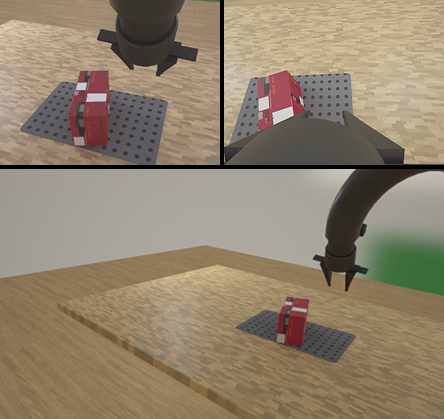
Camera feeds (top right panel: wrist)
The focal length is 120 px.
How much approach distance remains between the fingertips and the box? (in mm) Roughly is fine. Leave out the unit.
115

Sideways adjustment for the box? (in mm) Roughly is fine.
left: 111

